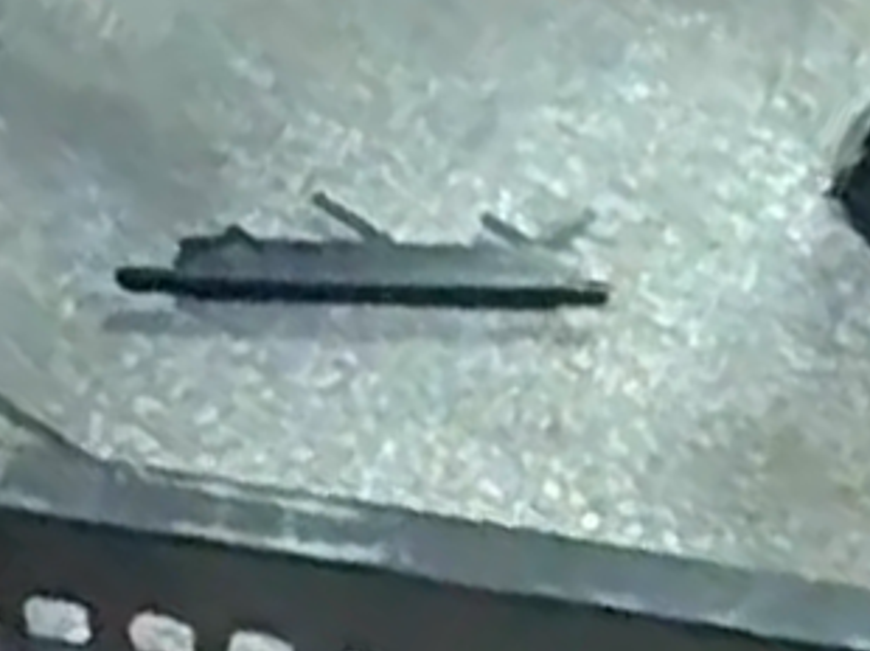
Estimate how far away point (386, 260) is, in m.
0.765
